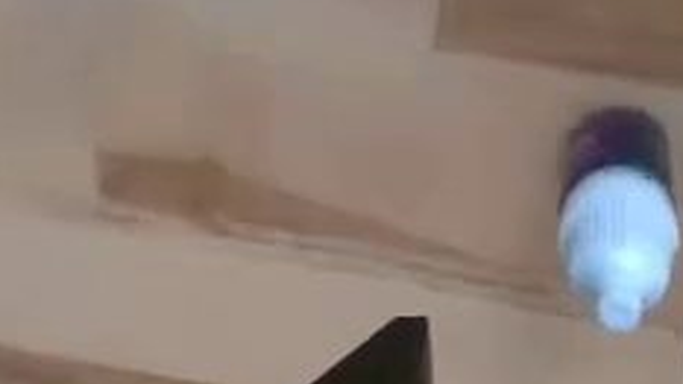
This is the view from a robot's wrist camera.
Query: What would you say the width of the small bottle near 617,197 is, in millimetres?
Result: about 17 millimetres
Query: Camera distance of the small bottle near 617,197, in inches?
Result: about 5.5 inches
